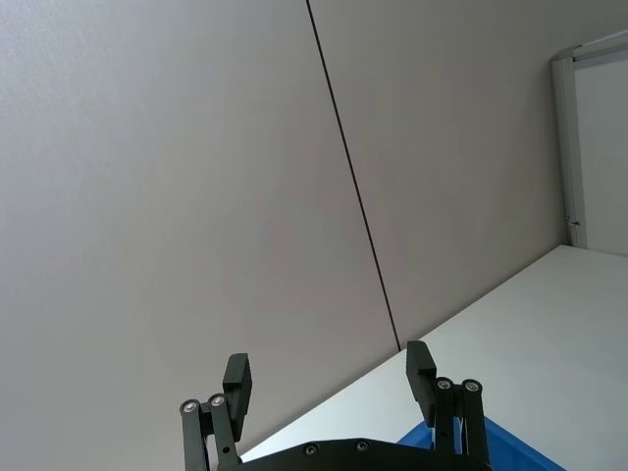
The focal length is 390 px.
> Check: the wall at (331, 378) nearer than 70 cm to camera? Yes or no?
yes
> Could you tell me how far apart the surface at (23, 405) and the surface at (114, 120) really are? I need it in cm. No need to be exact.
30 cm
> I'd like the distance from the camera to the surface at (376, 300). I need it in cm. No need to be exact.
57 cm
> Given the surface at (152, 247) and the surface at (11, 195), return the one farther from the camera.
the surface at (152, 247)
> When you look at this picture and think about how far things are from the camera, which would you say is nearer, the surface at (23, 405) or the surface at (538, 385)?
the surface at (23, 405)
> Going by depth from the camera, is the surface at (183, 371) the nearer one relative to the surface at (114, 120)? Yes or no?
no
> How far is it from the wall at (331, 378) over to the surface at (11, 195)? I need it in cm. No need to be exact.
44 cm
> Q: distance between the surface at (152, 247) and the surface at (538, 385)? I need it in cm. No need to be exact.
49 cm
